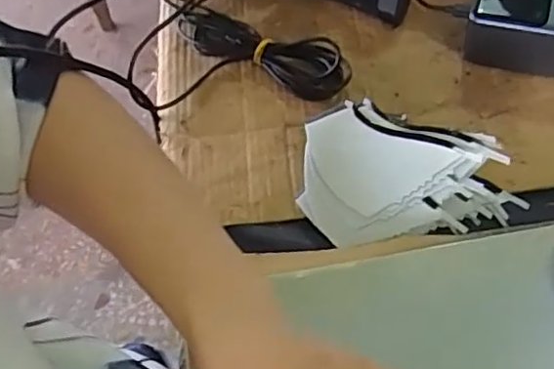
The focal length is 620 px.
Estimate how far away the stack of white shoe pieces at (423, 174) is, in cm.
41.6
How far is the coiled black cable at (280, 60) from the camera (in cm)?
49.9
